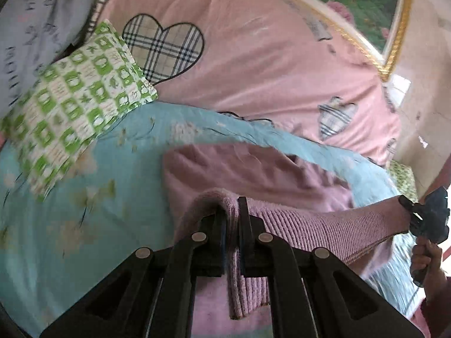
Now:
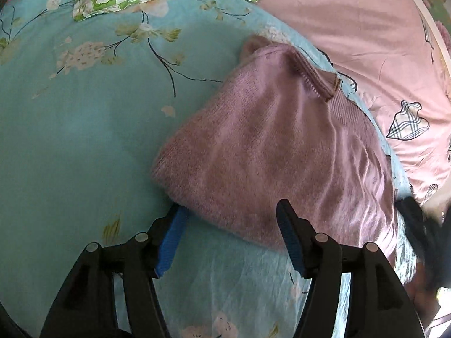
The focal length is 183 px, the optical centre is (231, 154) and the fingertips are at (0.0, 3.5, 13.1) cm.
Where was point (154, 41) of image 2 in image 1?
[103, 204]
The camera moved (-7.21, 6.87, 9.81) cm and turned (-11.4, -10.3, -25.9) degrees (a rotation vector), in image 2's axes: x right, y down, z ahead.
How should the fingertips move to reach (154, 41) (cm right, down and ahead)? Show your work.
Match in image 1: (103, 204)
Lens distortion: too large to triangulate
Depth ≈ 15.8 cm
Right of the camera ≈ -8.4 cm
Down from the camera ≈ -12.4 cm
Offset = (right, down, depth) − fingertips = (-8.4, -12.4, 15.8) − (0.0, 3.5, 13.1) = (-8.4, -15.9, 2.7) cm
Would the fingertips close on that exact spot? no
